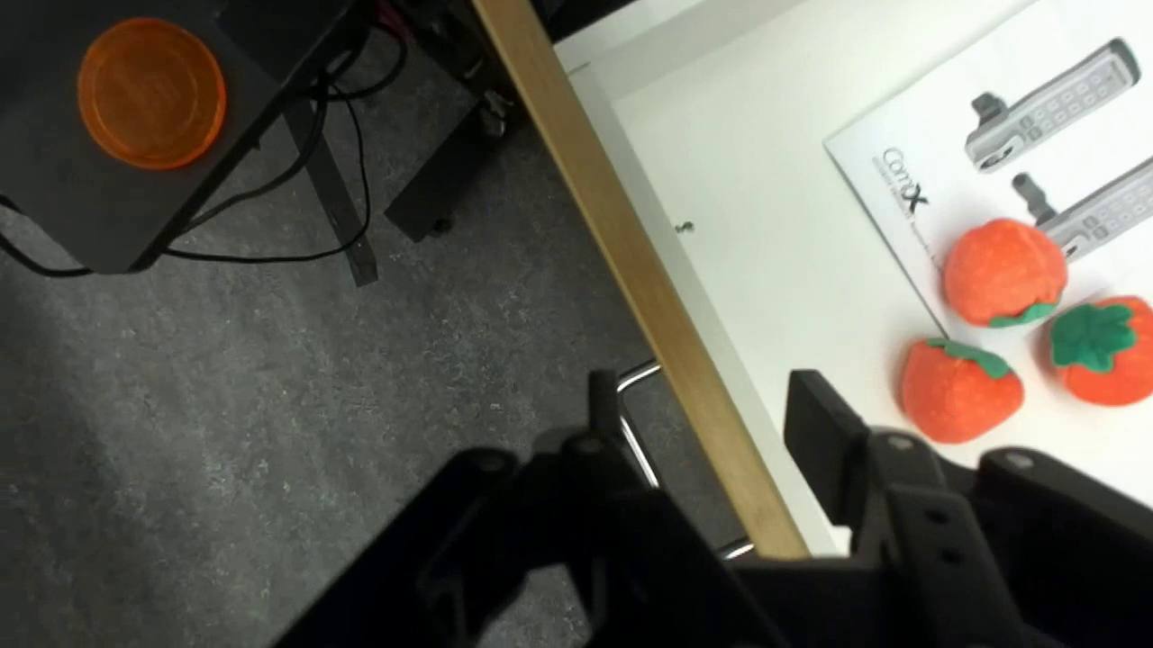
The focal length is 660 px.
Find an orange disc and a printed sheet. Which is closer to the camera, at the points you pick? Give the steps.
Orange disc: pixel (152, 94), depth ≈ 29.4 cm
Printed sheet: pixel (910, 153), depth ≈ 34.0 cm
Depths: 29.4 < 34.0
Answer: orange disc
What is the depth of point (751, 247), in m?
0.353
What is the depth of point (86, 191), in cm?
30.2
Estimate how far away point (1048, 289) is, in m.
0.308
